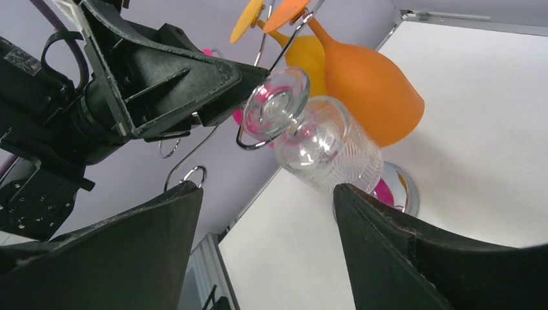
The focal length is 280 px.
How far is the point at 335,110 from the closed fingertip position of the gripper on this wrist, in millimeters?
75

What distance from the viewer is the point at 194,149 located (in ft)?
2.061

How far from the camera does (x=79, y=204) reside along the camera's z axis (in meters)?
0.590

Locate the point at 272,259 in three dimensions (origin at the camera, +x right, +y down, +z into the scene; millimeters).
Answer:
(1, 218, 574)

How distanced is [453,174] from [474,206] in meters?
0.055

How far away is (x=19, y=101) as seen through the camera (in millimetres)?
218

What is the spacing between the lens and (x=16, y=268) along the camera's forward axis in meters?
0.046

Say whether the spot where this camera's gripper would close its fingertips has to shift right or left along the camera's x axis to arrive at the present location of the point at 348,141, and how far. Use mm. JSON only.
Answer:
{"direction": "right", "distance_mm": 54}

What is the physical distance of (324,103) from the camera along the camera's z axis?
189mm

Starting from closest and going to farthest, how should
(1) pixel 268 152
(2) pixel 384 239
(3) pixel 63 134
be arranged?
1. (2) pixel 384 239
2. (3) pixel 63 134
3. (1) pixel 268 152

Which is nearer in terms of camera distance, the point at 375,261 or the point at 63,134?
the point at 375,261

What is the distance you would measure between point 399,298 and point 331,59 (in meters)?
0.217

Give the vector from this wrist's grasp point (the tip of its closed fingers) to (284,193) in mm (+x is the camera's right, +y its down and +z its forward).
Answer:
(30, 73, 489)

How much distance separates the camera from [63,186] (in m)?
0.249

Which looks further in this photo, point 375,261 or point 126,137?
point 126,137

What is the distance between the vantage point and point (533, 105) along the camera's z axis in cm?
38.0

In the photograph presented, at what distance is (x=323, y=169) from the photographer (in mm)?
186

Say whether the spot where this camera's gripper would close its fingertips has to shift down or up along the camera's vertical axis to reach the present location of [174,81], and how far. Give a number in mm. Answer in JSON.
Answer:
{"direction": "up", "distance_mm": 65}

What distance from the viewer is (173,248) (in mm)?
109

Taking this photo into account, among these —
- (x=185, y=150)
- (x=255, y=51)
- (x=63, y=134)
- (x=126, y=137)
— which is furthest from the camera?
(x=185, y=150)

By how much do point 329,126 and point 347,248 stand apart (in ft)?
0.272

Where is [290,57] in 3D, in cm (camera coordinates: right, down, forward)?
(2.2, -11.3, 32.7)

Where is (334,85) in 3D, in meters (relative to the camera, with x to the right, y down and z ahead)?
(0.059, -0.065, 0.264)

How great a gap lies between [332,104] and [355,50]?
3.77 inches

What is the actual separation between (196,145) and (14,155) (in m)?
0.384

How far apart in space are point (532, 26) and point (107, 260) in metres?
0.625

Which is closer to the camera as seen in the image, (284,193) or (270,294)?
(270,294)
